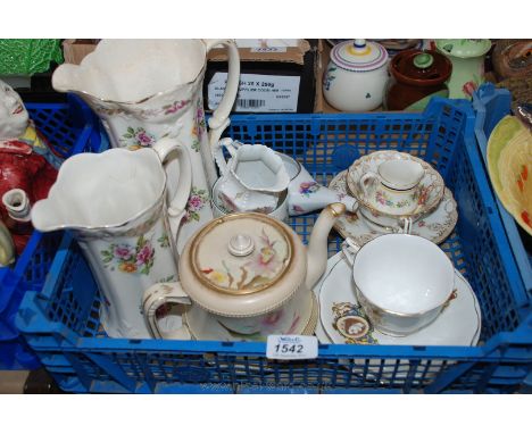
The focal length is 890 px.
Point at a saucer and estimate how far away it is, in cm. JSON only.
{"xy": [364, 333], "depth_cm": 87.9}
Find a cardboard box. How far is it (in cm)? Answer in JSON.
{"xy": [266, 78], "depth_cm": 99.8}
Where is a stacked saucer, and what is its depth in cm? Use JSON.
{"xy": [395, 198], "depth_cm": 93.7}
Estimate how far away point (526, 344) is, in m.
0.776
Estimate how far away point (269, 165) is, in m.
0.943
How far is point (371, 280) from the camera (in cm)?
90.3
